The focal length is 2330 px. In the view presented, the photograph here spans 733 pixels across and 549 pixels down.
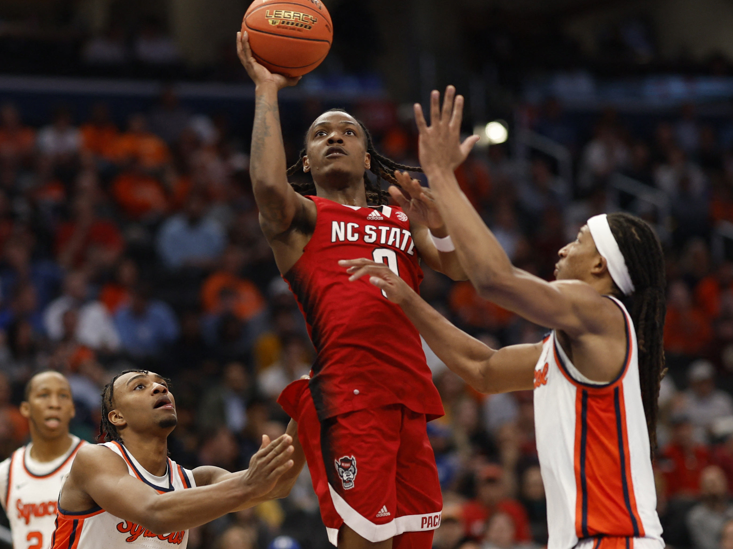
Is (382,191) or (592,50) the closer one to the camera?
(382,191)

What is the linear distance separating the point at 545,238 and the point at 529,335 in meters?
4.13

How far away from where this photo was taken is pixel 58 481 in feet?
42.1

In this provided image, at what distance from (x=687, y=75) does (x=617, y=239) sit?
36.9 meters

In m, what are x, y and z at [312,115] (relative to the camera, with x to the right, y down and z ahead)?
(-0.80, -2.38, 34.76)

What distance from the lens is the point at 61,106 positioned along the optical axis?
3144cm

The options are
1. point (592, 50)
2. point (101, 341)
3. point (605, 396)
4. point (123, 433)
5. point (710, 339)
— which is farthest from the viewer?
point (592, 50)

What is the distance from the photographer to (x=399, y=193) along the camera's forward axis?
373 inches

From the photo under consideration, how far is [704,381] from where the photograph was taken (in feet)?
91.8

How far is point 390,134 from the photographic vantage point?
3443 centimetres

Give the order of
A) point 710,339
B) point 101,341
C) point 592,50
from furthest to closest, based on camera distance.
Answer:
point 592,50
point 710,339
point 101,341

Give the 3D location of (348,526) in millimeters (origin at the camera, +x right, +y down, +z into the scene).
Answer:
(-72, 995, 9165)

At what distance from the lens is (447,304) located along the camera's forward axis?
2952 cm

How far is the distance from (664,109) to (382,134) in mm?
7723

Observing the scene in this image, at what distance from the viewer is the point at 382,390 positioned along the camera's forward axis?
30.6 ft

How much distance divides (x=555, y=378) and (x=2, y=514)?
11707 millimetres

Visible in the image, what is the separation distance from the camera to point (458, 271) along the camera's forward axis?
401 inches

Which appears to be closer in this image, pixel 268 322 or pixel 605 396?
pixel 605 396

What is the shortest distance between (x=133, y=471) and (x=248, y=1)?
34560mm

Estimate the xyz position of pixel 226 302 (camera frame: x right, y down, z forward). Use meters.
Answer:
(-1.61, 0.33, 26.75)

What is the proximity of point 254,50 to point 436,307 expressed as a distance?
18.4 meters

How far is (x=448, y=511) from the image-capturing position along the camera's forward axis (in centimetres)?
2010

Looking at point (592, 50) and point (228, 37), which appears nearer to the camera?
point (228, 37)
